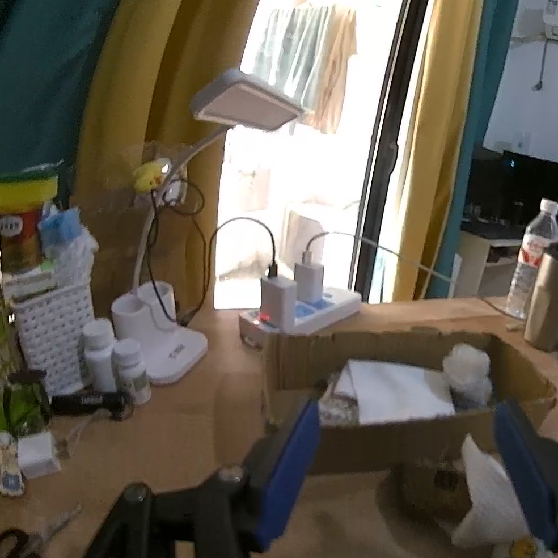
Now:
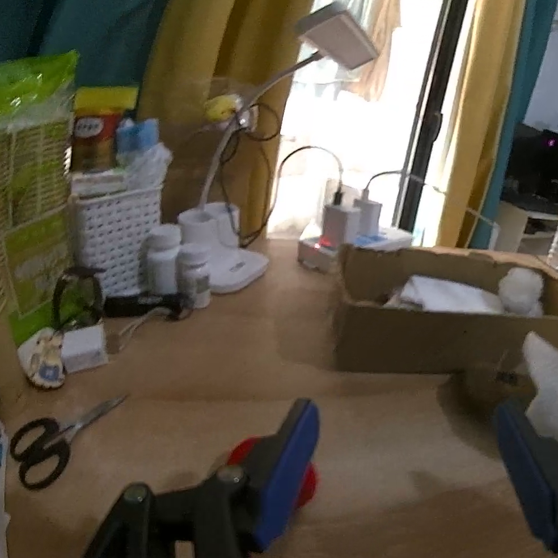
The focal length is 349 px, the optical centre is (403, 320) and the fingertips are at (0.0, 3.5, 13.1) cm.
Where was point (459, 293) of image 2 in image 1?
[398, 379]
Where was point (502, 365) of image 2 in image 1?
[444, 459]
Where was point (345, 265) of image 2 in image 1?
[277, 358]
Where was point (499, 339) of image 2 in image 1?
[438, 438]
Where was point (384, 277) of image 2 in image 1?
[321, 362]
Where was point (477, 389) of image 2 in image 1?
[415, 500]
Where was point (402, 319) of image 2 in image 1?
[331, 433]
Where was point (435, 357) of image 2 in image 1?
[371, 459]
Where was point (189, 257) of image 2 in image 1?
[122, 359]
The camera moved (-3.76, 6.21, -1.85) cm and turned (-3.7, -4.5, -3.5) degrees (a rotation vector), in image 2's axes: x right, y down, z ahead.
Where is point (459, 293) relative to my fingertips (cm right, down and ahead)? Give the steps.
In image 1: (398, 379)
Lens distortion: small
Without the rotation = (398, 379) rotated by (3.7, 4.5, 3.5) degrees = (422, 357)
Shift in y = 357 - 293 = 64 px
Pixels from centre = 357 - 320 = 37 px
Depth = (focal length * move down - pixels from centre * move ahead) / shift = (349 * 6.21 - 37 * (-1.85)) / 64 = (2167.29 - (-68.45)) / 64 = 2235.74 / 64 = 34.9 cm
Right of the camera = (x - centre x) * depth / focal length = (459 - 403) * 34.9 / 349 = 5.6 cm
Down from the camera = (y - centre y) * depth / focal length = (293 - 320) * 34.9 / 349 = -2.7 cm
Offset = (right, down, depth) - fingertips = (5.6, -2.7, 34.9) - (0.0, 3.5, 13.1) = (5.6, -6.2, 21.8) cm
Would the fingertips close on that exact spot? no
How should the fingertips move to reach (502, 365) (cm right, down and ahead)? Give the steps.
In image 1: (444, 459)
Lens distortion: too large to triangulate
Depth by eye ≈ 31.7 cm
Right of the camera ≈ 9.3 cm
Down from the camera ≈ 4.3 cm
Offset = (right, down, depth) - fingertips = (9.3, 4.3, 31.7) - (0.0, 3.5, 13.1) = (9.3, 0.8, 18.6) cm
Would the fingertips close on that exact spot? no
